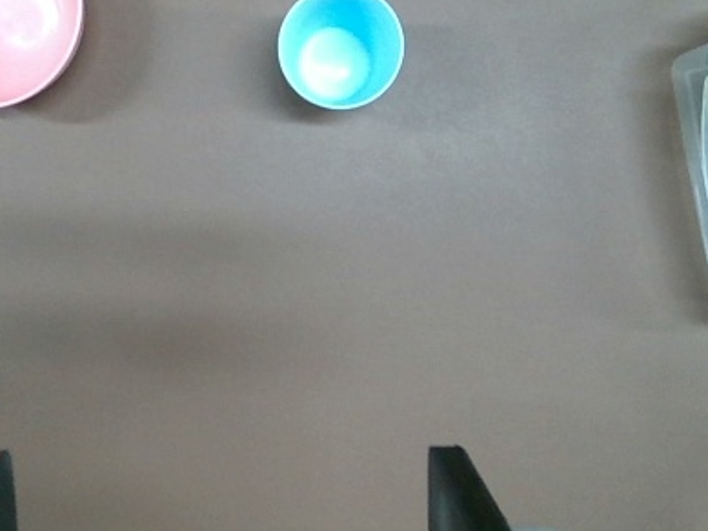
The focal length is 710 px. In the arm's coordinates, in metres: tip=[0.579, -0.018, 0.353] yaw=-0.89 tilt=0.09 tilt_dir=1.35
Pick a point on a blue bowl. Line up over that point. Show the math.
Blue bowl: pixel (341, 39)
Where the gripper would land: (280, 261)
Gap right in the image ≈ 0.046 m
Gap up in the image ≈ 0.161 m
Image right, in the arm's axes = (cos(yaw), sin(yaw)) = (cos(-0.89), sin(-0.89)) = (0.629, -0.777)
Image up, in the arm's axes = (-sin(yaw), cos(yaw)) = (0.777, 0.629)
Move = gap right × image right + gap up × image up = 0.046 × (0.629, -0.777) + 0.161 × (0.777, 0.629) = (0.154, 0.066) m
New position = tip + move = (0.579, -0.018) + (0.154, 0.066) = (0.733, 0.048) m
Length of the move = √(0.154² + 0.066²) = 0.168 m
Lined up before the move (within 0.02 m)? 0.168 ≥ 0.02, so no
